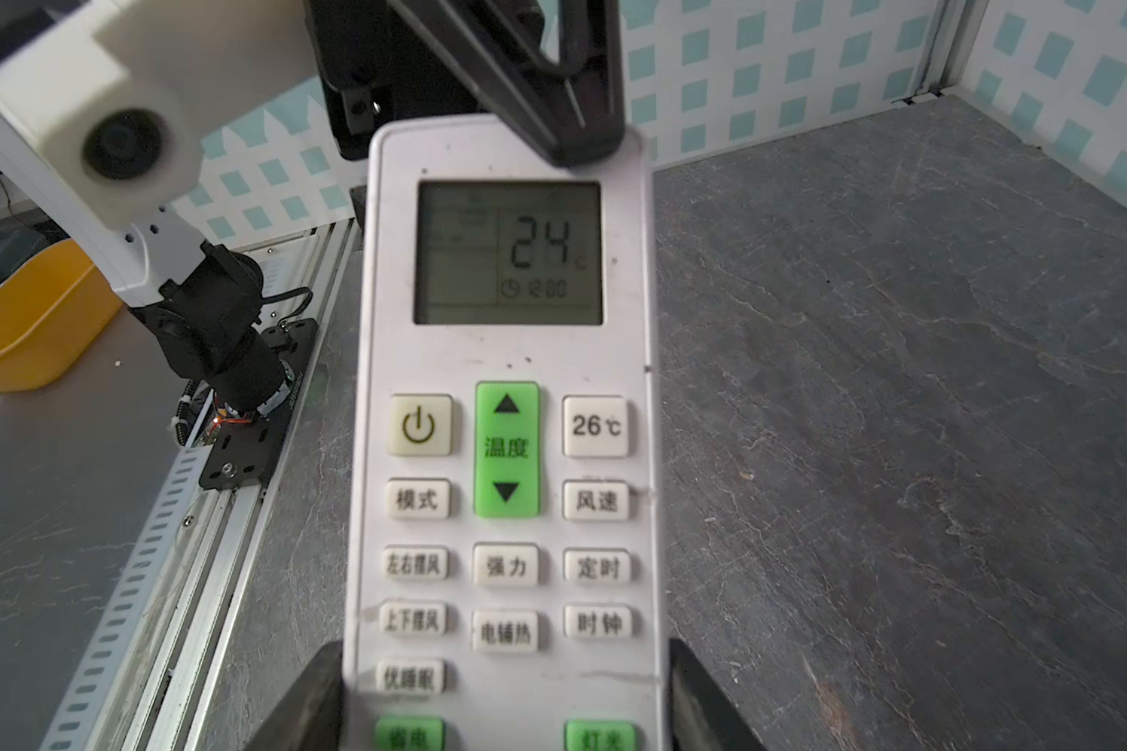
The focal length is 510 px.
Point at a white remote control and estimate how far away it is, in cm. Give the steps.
Position in the image: (504, 734)
Edge pixels: (352, 488), (657, 488)
Span in the image = 657 - 352 = 305 px
Actual span: about 5.2 cm
Distance = focal length * actual span / span in the image = 510 * 5.2 / 305 = 8.7 cm
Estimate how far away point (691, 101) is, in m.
0.62
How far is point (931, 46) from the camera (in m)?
0.57
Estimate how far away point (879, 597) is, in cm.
27.6
